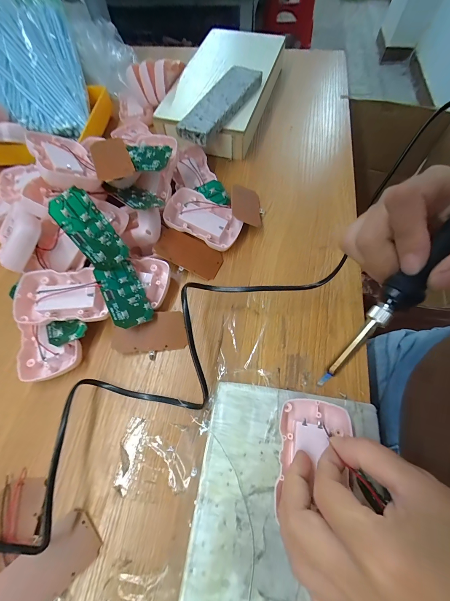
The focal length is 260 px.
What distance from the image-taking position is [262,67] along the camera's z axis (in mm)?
479

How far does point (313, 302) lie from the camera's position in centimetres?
27.2

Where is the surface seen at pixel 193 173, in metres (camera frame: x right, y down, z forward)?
(-0.041, -0.163, 0.330)

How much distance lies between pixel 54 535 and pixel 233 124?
45.4cm

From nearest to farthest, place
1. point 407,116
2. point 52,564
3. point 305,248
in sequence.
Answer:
point 52,564 < point 305,248 < point 407,116

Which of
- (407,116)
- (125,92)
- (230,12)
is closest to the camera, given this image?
(125,92)

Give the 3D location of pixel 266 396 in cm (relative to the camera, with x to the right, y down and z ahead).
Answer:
(3.7, 8.6, 22.8)

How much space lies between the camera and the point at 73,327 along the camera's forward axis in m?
0.250

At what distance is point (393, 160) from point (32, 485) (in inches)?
47.47

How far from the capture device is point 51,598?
177 millimetres

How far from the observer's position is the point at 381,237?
163mm

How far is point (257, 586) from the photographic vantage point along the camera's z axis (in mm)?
175

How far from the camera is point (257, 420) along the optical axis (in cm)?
22.0

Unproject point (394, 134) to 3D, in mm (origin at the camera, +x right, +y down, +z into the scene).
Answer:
(551, -541, 833)

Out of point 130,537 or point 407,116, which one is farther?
point 407,116

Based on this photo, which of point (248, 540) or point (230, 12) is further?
point (230, 12)

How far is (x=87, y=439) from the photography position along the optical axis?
0.225 m

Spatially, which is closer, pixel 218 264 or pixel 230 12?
pixel 218 264

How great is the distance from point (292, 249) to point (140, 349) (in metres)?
0.203

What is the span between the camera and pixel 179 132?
0.326 metres

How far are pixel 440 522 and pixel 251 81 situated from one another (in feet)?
1.532

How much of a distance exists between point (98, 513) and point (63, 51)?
1.935ft

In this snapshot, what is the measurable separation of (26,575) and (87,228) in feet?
0.874
